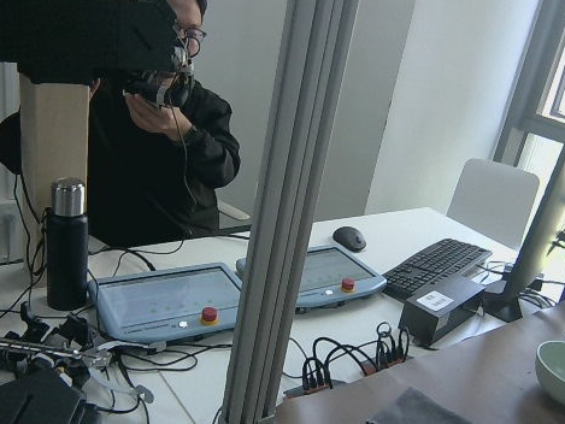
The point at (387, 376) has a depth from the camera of 94.6 centimeters.
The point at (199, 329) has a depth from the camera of 102.3 centimeters.
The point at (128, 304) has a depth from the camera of 106.1 centimeters.
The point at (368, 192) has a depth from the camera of 254.1 centimeters.
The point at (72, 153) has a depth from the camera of 102.3 centimeters.
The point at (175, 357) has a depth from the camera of 98.7 centimeters.
